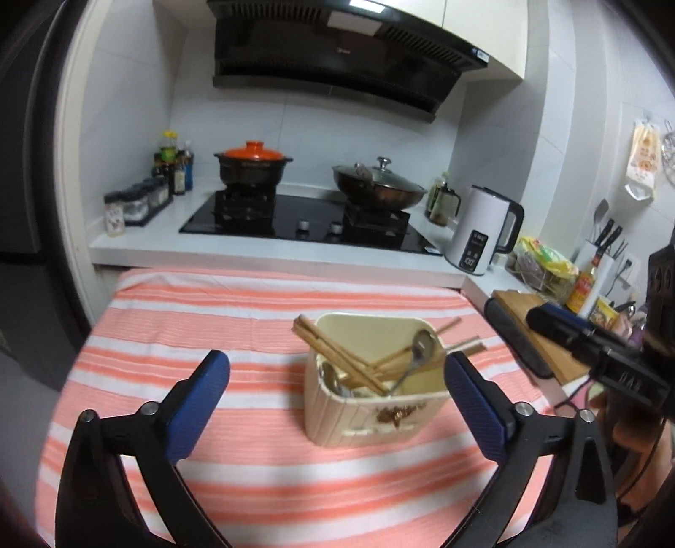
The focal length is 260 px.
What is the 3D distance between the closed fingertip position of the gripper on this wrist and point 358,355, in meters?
0.237

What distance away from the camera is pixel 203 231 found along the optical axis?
59.0 centimetres

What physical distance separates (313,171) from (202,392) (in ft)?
3.470

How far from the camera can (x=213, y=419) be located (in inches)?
10.76

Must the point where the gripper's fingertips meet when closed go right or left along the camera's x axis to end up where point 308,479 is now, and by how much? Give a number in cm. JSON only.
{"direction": "left", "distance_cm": 3.0}

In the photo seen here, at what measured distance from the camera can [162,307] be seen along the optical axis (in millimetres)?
412

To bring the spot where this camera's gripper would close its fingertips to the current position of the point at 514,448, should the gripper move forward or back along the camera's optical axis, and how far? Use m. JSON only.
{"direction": "back", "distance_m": 0.082}

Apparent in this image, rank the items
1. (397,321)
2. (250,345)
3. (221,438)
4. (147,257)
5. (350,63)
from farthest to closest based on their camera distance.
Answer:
(350,63)
(147,257)
(250,345)
(397,321)
(221,438)

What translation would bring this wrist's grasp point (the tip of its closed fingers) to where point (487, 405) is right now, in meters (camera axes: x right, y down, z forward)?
(0.052, 0.008, -0.061)

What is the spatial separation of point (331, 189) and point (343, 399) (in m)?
0.986

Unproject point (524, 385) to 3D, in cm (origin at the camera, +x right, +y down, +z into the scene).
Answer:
(38.7, 21.7, 39.4)

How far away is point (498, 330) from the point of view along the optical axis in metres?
0.527

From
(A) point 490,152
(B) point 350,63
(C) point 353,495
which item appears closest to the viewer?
(C) point 353,495

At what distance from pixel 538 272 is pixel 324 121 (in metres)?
0.970

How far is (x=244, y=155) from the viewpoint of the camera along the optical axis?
0.651m

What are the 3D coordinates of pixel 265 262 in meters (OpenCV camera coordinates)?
(-0.150, -0.036, 0.545)

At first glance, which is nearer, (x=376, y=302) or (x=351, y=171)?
(x=376, y=302)

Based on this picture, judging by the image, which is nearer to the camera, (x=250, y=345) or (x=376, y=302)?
(x=250, y=345)

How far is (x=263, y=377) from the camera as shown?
1.153 ft

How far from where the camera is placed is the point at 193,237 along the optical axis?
55.6cm

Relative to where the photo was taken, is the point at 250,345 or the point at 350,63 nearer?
the point at 250,345

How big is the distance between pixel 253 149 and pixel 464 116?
954 millimetres

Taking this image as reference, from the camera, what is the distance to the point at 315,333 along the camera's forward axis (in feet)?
0.836

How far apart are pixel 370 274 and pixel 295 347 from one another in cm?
27.2

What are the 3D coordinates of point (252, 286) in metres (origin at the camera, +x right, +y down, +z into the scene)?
(-0.167, 0.016, 0.511)

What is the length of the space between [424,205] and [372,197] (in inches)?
22.75

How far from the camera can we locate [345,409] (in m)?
0.223
